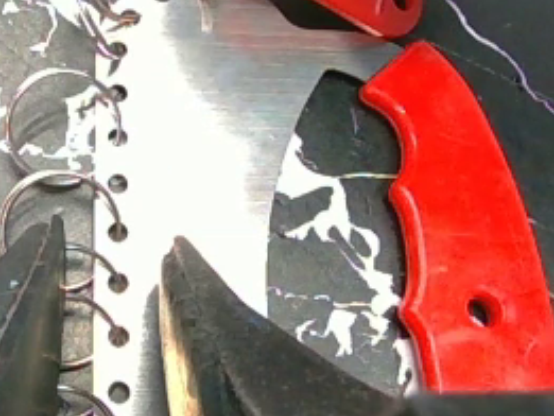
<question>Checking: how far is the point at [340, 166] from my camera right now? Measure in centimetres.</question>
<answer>17.9 cm.</answer>
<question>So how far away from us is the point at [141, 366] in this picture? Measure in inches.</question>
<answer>6.0 in.</answer>
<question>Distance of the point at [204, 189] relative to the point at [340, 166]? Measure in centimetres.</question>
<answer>3.0 cm.</answer>
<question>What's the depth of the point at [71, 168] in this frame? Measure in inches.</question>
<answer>6.4 in.</answer>
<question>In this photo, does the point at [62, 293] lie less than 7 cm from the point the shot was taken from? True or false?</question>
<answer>False.</answer>
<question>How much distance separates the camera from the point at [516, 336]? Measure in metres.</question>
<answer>0.171 m.</answer>
